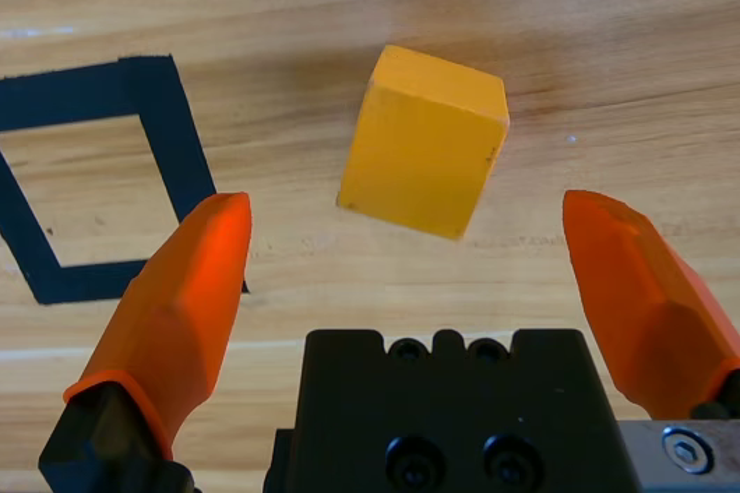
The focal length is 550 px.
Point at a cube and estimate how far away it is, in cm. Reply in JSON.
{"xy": [425, 140], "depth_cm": 14.6}
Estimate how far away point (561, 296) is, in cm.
21.6
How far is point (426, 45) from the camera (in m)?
0.17
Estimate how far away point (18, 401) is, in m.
0.28
